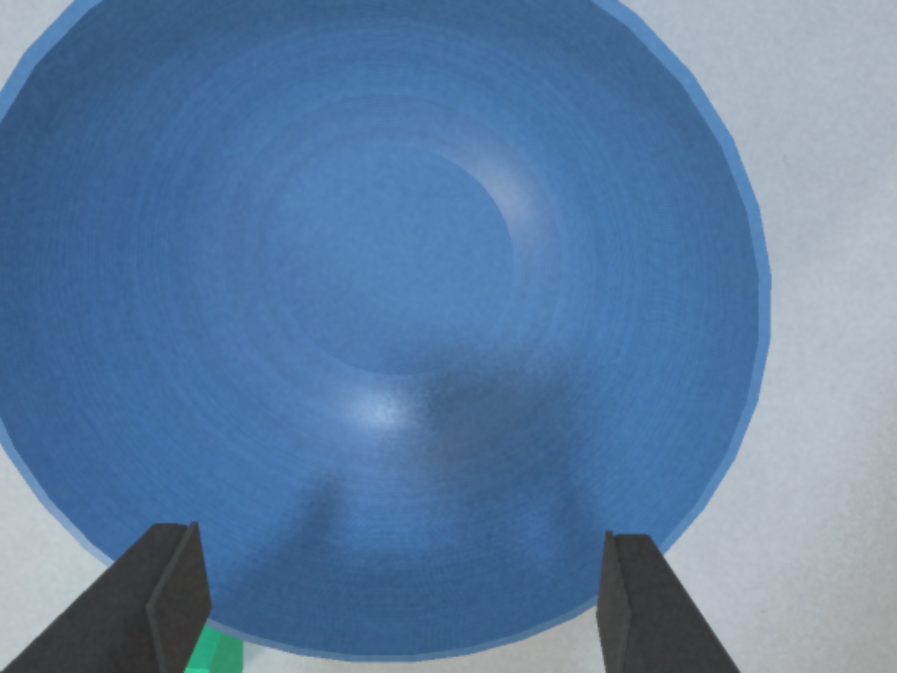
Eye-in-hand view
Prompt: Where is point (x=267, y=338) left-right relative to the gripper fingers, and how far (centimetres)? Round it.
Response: Looks like 6 cm left.

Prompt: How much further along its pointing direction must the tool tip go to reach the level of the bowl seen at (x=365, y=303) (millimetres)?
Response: It's 170 mm.

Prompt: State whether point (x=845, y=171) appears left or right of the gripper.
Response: Right!

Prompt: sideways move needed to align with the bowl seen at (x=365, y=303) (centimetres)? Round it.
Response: Around 3 cm left.

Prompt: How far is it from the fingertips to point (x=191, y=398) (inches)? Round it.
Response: 7 in from the fingertips.

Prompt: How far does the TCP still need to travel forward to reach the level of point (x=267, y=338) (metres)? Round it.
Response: Approx. 0.17 m.

